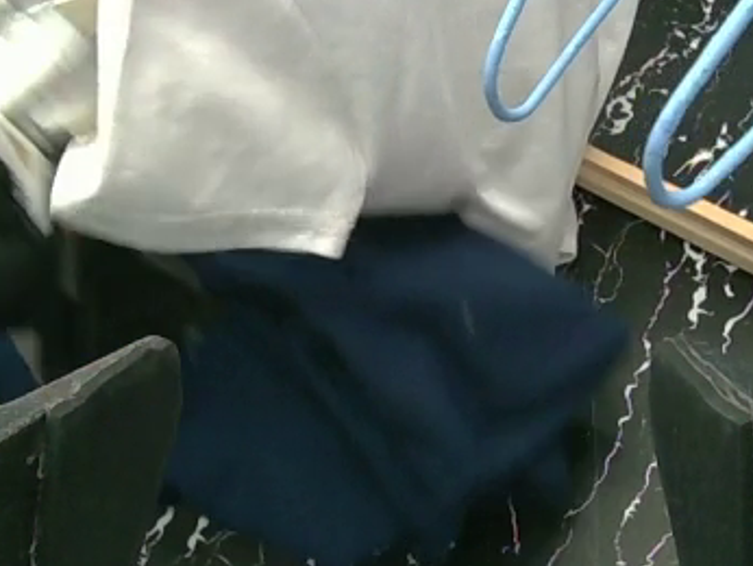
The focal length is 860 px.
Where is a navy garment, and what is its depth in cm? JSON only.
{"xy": [394, 384], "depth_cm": 41.5}
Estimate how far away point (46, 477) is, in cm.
10.3
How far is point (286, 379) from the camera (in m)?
0.43
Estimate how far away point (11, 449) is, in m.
0.10
